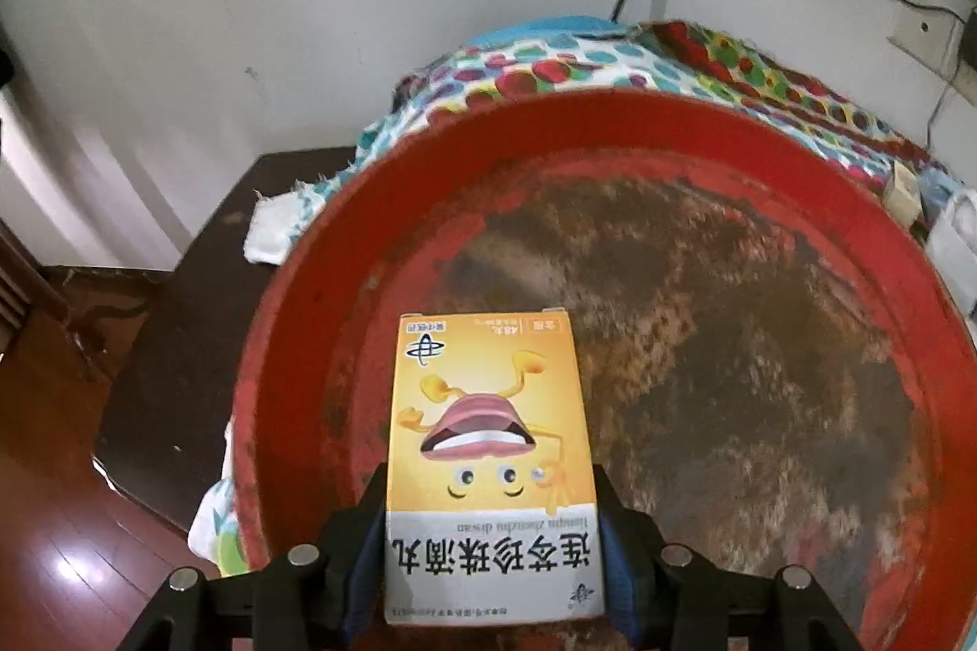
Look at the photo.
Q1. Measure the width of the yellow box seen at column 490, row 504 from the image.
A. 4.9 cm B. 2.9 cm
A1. A

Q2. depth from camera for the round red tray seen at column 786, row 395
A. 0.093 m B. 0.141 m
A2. B

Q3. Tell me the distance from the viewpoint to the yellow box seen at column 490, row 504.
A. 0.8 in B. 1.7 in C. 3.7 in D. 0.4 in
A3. C

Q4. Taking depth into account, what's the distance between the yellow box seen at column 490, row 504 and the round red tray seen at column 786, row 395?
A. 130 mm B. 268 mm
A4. A

